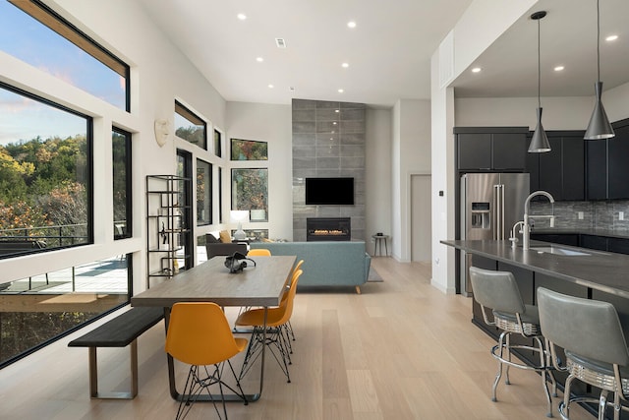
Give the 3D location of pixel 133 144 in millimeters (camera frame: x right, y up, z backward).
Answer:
(-2352, 854, -4969)

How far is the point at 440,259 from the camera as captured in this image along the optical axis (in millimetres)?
5750

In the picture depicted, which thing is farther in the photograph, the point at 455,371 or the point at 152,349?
the point at 152,349

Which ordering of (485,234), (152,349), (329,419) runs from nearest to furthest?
(329,419)
(152,349)
(485,234)

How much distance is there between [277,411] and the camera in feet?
7.68

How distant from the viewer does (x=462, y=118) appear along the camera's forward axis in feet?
19.3

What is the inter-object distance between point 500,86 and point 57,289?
5.90m

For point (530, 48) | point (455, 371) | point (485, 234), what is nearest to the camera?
point (455, 371)

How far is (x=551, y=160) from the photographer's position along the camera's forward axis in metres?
5.83

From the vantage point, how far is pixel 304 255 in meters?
5.37

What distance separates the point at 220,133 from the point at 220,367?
7115 mm

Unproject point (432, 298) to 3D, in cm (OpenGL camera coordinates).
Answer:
(161, -120, -521)

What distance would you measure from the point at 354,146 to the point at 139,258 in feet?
18.7

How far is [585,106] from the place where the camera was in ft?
19.5

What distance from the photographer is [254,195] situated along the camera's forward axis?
9641 millimetres

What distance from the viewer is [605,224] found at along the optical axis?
5887 millimetres

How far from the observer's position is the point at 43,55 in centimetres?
347

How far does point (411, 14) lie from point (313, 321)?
384 cm

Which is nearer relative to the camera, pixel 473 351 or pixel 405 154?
pixel 473 351

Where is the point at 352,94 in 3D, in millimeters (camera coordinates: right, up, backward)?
(836, 2539, -8461)

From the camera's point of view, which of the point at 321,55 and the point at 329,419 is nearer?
the point at 329,419

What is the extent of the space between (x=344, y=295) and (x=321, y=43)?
3.71 m

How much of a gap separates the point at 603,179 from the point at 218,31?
5974 millimetres
